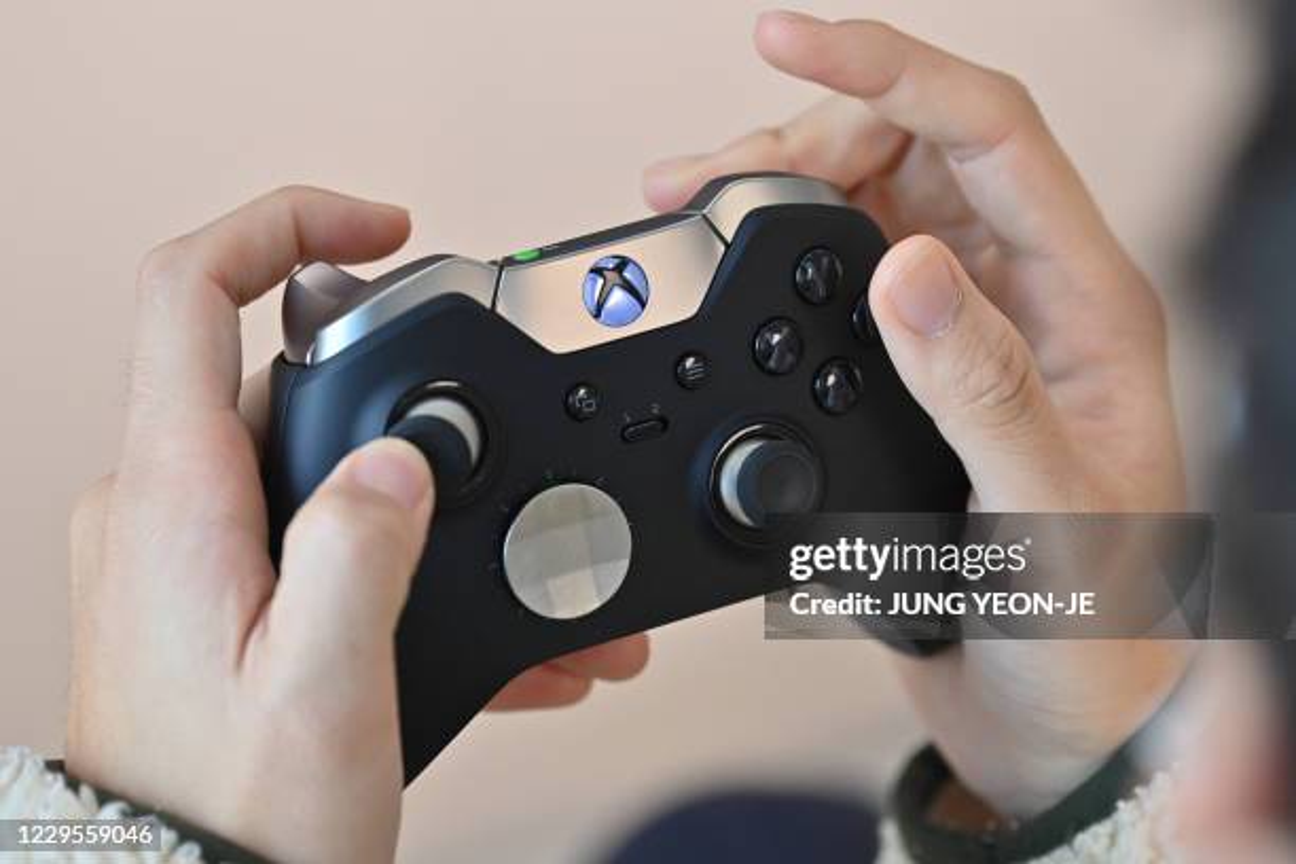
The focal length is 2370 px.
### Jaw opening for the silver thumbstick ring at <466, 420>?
0.9 inches

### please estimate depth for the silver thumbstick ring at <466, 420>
18.5 inches

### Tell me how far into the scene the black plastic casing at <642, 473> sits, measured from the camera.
19.3 inches

